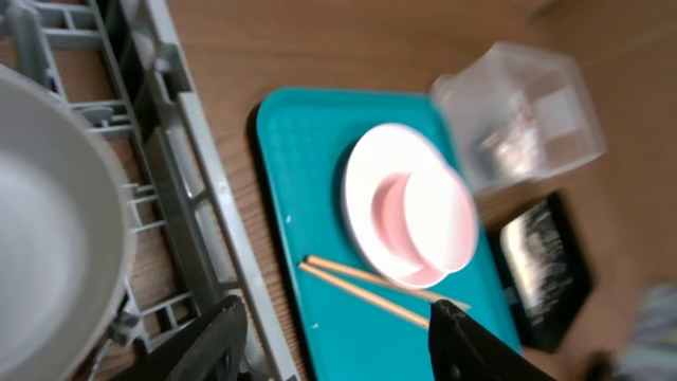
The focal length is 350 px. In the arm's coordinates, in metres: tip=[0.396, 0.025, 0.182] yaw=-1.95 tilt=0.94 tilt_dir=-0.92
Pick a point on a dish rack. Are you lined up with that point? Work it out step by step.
Dish rack: pixel (151, 116)
Going straight down, the gripper lands at: (187, 303)
Error right in the image ≈ -0.044 m
Error up in the image ≈ 0.115 m
Image right, in the arm's axes = (cos(yaw), sin(yaw)) = (cos(-1.95), sin(-1.95)) = (-0.370, -0.929)
Image up, in the arm's axes = (-sin(yaw), cos(yaw)) = (0.929, -0.370)
Move = error right × image right + error up × image up = -0.044 × (-0.370, -0.929) + 0.115 × (0.929, -0.370) = (0.123, -0.002) m
Target = tip + move = (0.396, 0.025) + (0.123, -0.002) = (0.519, 0.023) m
Length of the move = √(0.123² + (-0.002)²) = 0.123 m
Lined up (within 0.02 m)? 0.123 ≥ 0.02, so no
